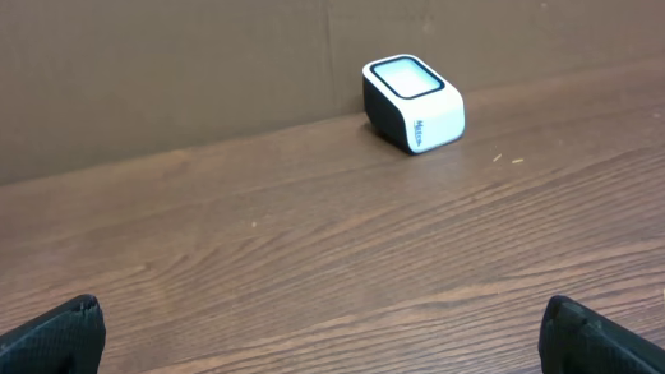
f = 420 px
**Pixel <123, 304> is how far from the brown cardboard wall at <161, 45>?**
approximately 35 centimeters

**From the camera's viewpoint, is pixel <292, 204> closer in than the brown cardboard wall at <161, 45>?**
yep

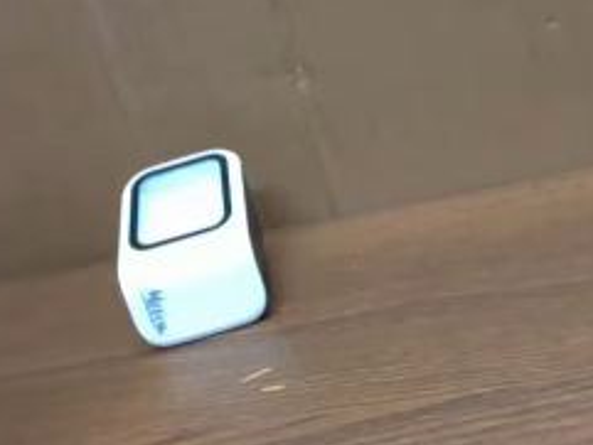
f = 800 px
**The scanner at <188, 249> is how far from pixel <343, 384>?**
approximately 15 centimeters

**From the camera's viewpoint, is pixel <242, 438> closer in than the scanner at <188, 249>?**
yep

